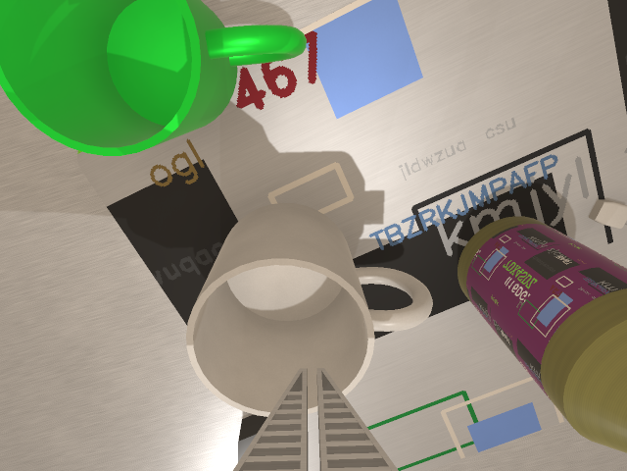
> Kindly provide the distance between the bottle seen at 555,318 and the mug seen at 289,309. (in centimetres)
around 15.2 cm
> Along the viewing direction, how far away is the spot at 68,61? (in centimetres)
around 17.1 cm
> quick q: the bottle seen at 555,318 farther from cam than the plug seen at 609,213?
no
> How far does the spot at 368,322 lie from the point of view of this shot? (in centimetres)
around 17.4 cm
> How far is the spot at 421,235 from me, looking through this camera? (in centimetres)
around 25.2 cm
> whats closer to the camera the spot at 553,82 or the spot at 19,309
the spot at 553,82
